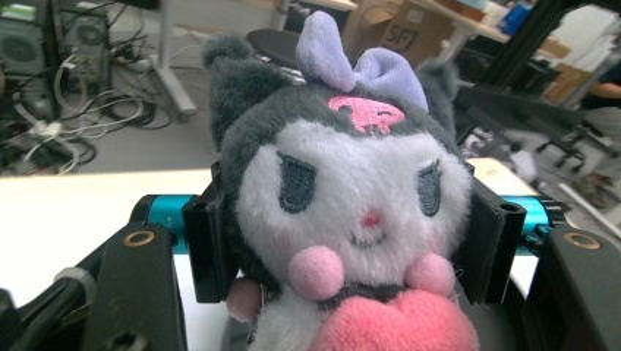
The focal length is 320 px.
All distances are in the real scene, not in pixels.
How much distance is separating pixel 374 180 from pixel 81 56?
1.511 meters

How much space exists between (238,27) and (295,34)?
59.9cm

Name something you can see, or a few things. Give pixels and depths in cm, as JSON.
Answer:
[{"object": "plush toy", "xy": [344, 198], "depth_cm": 7.1}]

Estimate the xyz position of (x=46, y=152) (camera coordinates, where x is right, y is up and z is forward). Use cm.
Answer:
(-88.4, 7.6, 105.2)

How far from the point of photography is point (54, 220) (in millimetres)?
240

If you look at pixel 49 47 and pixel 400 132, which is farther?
pixel 49 47

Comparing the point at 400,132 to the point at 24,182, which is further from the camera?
the point at 24,182

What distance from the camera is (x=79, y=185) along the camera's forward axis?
0.271 m

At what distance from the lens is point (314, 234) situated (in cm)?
7.2

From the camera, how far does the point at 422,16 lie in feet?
7.174

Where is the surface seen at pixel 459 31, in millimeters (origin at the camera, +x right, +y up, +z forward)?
(883, 860, 1880)

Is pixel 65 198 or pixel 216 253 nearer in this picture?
pixel 216 253

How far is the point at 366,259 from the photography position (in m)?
0.072

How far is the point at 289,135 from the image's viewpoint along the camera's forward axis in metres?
0.078

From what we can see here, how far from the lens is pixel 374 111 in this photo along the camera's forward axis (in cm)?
8.5

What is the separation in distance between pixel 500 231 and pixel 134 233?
3.32 inches

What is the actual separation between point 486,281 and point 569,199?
2.750 m

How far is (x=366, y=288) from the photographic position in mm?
72
